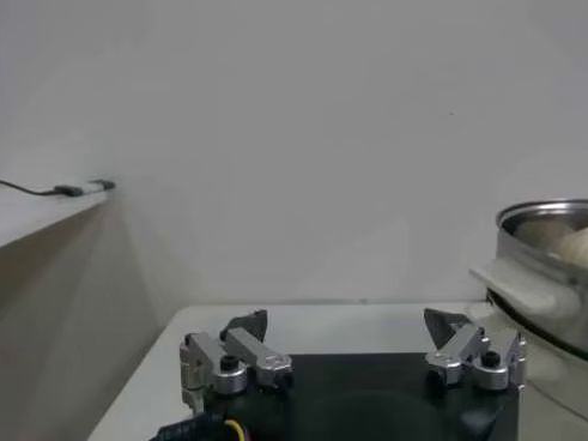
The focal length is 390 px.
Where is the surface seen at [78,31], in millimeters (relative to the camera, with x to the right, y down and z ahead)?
(-318, -279, 610)

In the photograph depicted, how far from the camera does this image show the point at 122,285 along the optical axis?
72.1 cm

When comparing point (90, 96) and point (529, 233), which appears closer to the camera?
point (529, 233)

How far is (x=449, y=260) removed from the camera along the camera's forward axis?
660 millimetres

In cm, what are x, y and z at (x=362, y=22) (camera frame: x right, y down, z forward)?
(10.0, -28.9, 56.9)

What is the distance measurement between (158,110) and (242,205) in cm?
19.5

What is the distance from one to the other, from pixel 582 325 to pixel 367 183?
0.396 meters

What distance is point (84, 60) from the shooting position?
622mm

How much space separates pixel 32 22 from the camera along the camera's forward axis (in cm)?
61.2

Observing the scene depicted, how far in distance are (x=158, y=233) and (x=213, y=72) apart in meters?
0.280

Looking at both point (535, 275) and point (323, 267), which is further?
point (323, 267)

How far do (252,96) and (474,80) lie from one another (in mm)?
341

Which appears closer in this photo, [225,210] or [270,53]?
[270,53]

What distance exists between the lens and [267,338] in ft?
1.966

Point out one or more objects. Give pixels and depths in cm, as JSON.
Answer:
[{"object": "steamer wall", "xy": [587, 314], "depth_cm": 27.5}]

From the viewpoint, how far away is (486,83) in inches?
22.65

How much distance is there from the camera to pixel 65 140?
660 millimetres

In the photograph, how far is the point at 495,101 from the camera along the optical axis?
0.581 metres
